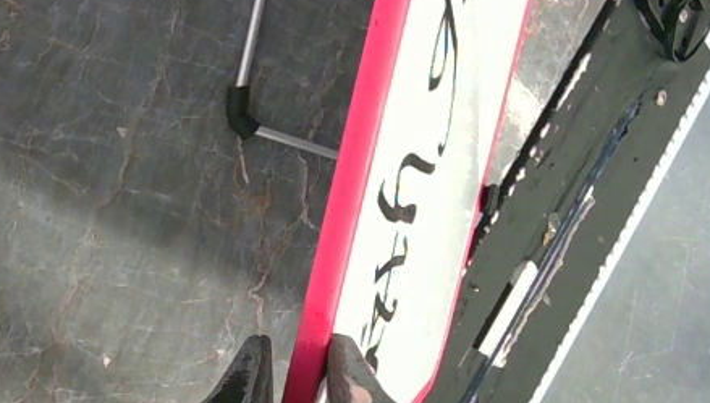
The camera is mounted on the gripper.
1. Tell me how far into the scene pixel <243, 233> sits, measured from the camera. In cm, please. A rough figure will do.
35 centimeters
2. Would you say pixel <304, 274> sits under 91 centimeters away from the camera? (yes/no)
yes
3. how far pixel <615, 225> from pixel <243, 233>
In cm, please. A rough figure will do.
29 centimeters
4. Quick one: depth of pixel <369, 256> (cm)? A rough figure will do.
16 centimeters
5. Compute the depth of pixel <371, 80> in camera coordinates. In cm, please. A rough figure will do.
14 centimeters
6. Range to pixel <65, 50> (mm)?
293 millimeters
